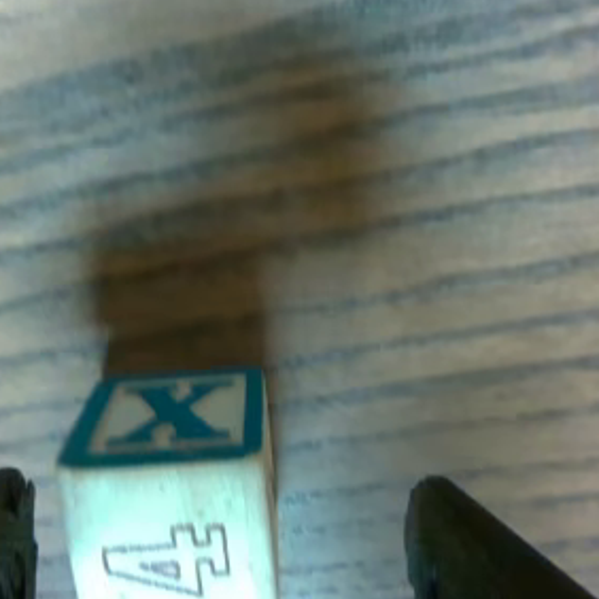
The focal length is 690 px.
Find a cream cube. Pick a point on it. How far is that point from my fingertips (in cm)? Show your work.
Where the fingertips would meet: at (236, 509), depth ≈ 9.5 cm
Cream cube: at (166, 459), depth ≈ 9.2 cm
Forward = object depth − fingertip depth = 9.2 − 9.5 = -0.3 cm
Right of the fingertips ≈ -0.9 cm
Down from the fingertips ≈ -0.8 cm
Distance = √(forward² + right² + down²) = √((-0.3)² + (-0.9)² + (-0.8)²) = 1.2 cm
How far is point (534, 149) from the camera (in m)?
0.110
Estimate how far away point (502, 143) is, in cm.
11.0
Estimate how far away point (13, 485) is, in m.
0.086
